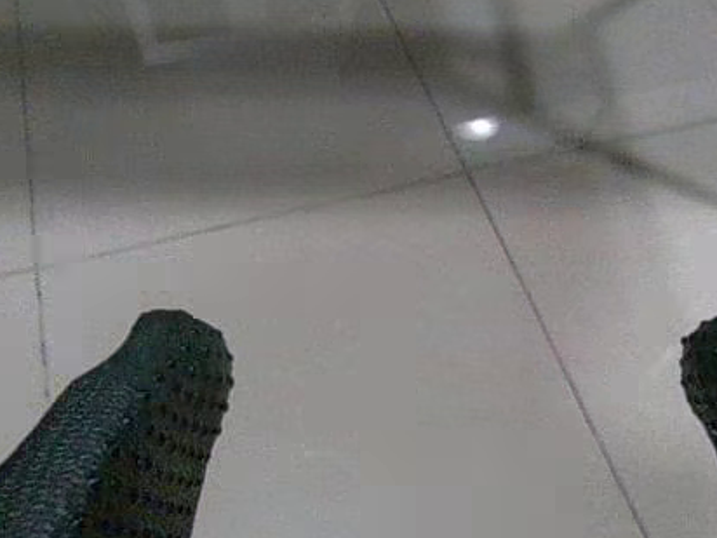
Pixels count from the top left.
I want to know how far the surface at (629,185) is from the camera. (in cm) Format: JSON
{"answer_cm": 84}

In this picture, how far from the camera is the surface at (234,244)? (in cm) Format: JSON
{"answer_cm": 82}

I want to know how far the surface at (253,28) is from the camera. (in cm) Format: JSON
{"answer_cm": 101}

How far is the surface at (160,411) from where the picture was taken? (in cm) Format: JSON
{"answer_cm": 8}

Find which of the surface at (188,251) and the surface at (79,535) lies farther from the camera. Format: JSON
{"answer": "surface at (188,251)"}

